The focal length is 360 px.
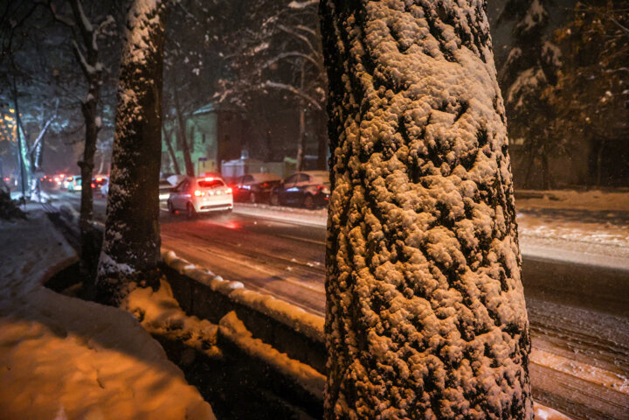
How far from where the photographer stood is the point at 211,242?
9953 mm

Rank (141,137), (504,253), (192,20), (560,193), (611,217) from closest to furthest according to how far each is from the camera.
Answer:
(504,253), (141,137), (611,217), (192,20), (560,193)

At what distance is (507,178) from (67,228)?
1696cm

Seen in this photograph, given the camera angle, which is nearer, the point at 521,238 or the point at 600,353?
the point at 600,353

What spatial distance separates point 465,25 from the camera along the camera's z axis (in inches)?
53.7

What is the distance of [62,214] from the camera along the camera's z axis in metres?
17.4

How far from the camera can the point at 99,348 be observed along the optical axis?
357 centimetres

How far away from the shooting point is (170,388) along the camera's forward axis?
2.94 meters

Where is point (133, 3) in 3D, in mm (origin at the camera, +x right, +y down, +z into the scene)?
(-2751, -3122, 5410)

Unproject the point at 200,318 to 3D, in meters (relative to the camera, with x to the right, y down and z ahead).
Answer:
(-1.49, 1.41, 4.66)

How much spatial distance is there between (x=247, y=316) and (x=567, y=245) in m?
8.15

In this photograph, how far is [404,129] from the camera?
1.30 m

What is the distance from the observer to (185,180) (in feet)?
52.5

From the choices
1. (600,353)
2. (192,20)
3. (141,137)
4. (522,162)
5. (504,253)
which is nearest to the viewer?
(504,253)

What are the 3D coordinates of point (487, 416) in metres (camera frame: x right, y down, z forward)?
(0.58, 0.70, 1.21)

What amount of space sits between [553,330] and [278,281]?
3.96 metres

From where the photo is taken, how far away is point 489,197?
4.27 feet

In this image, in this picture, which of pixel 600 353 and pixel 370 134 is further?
pixel 600 353

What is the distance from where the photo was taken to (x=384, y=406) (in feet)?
4.15

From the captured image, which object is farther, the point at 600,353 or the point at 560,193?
the point at 560,193

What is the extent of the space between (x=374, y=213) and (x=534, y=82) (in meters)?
20.3

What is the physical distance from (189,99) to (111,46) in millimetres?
24914

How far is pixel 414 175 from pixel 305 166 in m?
35.7
